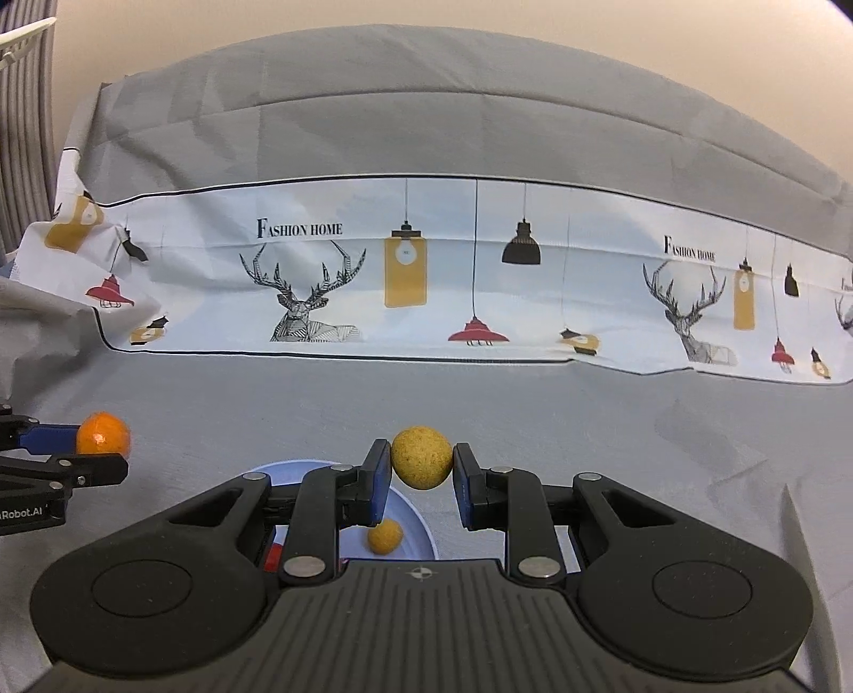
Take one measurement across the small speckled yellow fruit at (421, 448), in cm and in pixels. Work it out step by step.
Actual size ≈ 2.3 cm
Edges: (421, 426), (421, 489)
Size in the image = 489 - 426 = 63 px
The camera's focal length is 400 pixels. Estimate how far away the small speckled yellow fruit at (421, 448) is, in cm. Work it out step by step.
Depth = focal length × actual size / size in the image = 400 × 2.3 / 63 = 14.6 cm
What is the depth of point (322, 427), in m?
0.396
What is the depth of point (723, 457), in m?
0.362
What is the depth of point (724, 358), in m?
0.536
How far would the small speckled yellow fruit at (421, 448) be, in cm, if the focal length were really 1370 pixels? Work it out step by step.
Depth = focal length × actual size / size in the image = 1370 × 2.3 / 63 = 50.0 cm
